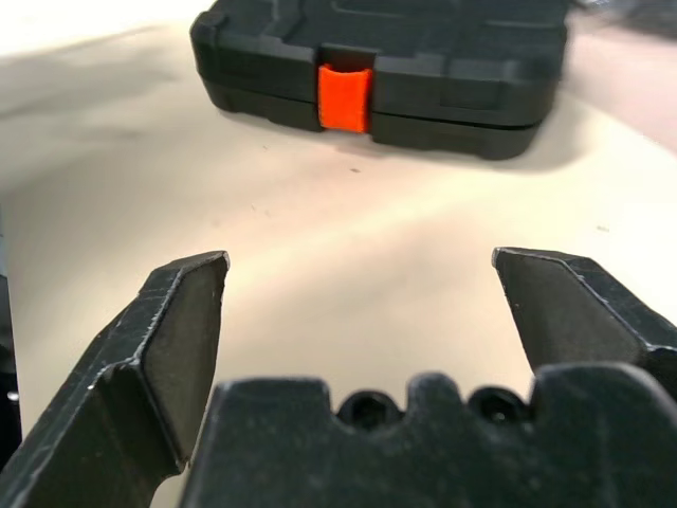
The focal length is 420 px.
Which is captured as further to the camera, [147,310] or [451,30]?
[451,30]

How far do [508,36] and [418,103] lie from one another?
0.215ft

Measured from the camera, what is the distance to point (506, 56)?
224 millimetres

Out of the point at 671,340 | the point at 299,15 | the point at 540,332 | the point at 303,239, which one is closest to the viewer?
the point at 671,340

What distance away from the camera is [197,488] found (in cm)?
4.1

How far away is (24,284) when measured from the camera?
21.6cm

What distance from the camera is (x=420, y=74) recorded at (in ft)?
0.752

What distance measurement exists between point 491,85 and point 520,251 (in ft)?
0.515

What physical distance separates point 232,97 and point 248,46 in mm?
37

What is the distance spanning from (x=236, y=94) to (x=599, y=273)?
0.255 m

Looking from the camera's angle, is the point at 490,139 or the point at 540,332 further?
the point at 490,139

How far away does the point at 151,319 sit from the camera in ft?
0.211

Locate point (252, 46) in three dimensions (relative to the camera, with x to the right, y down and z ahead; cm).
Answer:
(-4.9, -12.7, 25.4)

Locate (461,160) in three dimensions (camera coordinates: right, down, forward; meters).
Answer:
(0.078, -0.056, 0.251)

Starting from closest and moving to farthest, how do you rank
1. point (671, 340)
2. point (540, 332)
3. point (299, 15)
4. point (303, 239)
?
point (671, 340), point (540, 332), point (303, 239), point (299, 15)

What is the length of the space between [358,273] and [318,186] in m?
0.070

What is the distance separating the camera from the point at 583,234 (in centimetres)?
20.6

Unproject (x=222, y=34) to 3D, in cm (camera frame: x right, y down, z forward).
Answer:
(-7.0, -13.9, 26.4)

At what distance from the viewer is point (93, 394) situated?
54 millimetres

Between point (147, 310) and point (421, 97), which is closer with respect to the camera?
point (147, 310)

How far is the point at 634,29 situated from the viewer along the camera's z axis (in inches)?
12.96

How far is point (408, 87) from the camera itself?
23.4 centimetres
